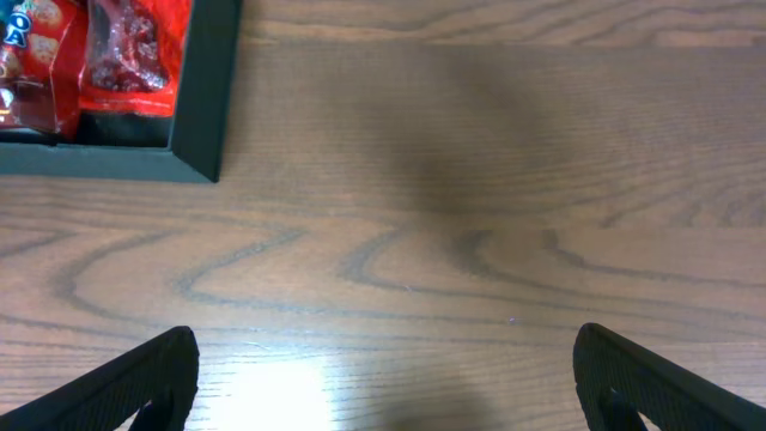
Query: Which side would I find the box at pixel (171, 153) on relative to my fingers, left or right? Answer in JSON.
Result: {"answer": "left"}
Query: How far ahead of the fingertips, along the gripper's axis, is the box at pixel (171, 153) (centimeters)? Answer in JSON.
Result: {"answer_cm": 17.8}
